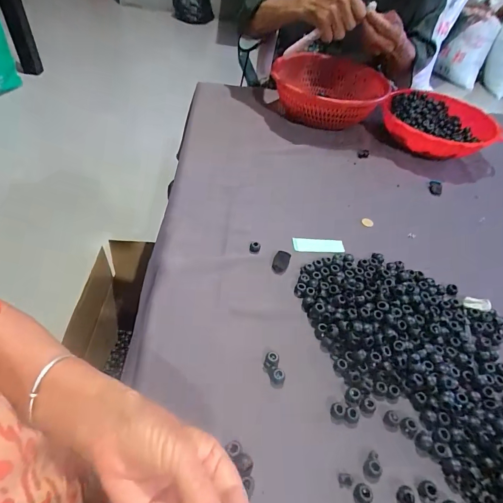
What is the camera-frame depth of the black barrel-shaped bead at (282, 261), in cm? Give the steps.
Opposite edges: (284, 251), (277, 274)
Real span across the view ≈ 3.5 cm
Apparent span = √((284 − 277)² + (274 − 251)²) = 24 px
Focal length ≈ 330 px
Distance from the camera = focal length × real span / apparent span = 330 × 3.5 / 24 = 48.1 cm
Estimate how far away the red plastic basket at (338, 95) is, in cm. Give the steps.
Opposite edges: (270, 73), (389, 95)
Real span across the view ≈ 28.1 cm
Apparent span = √((389 − 270)² + (95 − 73)²) = 121 px
Distance from the camera = focal length × real span / apparent span = 330 × 28.1 / 121 = 76.6 cm
